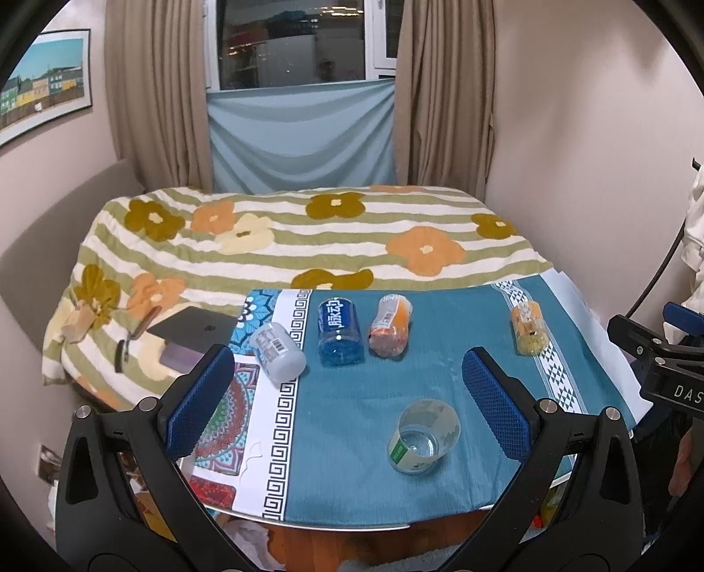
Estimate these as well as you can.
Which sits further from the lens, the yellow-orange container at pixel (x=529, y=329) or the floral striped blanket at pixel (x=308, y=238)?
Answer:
The floral striped blanket.
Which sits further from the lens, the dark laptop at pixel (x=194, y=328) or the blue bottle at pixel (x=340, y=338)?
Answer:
The dark laptop.
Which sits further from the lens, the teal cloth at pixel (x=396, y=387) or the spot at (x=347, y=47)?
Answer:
The spot at (x=347, y=47).
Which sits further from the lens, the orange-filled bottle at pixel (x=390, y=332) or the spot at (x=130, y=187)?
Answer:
The spot at (x=130, y=187).
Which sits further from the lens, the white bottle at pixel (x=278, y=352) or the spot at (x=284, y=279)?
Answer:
The spot at (x=284, y=279).
